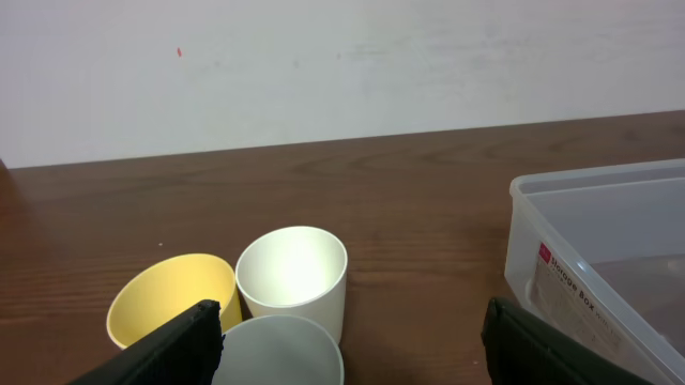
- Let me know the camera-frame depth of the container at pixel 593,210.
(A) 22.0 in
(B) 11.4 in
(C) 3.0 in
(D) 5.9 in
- B
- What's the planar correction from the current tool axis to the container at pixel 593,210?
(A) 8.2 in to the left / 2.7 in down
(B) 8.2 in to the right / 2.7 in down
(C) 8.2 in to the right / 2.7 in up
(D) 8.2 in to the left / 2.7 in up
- B
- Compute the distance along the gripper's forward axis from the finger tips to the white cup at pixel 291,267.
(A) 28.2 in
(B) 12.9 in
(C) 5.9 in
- C
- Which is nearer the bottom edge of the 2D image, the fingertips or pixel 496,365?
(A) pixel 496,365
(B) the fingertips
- A
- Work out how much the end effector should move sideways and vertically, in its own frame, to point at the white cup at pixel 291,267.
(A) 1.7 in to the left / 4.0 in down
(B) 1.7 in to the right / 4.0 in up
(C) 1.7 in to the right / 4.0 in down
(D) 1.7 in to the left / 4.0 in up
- A
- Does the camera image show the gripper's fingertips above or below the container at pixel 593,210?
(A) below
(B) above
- A
